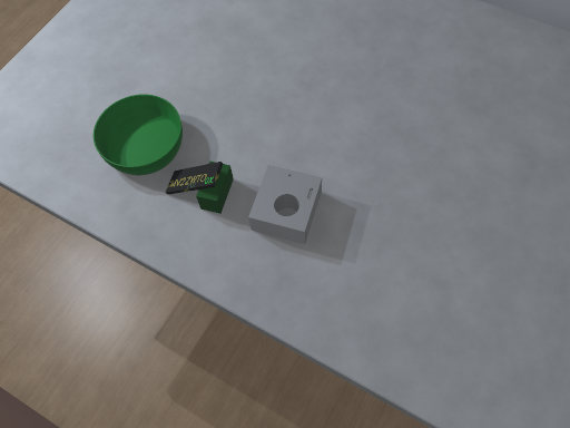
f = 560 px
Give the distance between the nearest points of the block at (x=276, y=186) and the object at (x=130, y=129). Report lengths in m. 0.160
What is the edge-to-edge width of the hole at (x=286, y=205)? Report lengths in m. 0.039
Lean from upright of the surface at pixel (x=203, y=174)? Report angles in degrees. 55
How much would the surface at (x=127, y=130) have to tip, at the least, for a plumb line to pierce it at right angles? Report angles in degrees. 0
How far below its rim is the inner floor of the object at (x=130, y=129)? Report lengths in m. 0.041
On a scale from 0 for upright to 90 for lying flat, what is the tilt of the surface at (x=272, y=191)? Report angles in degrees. 89
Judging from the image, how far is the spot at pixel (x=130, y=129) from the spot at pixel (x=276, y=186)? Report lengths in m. 0.302
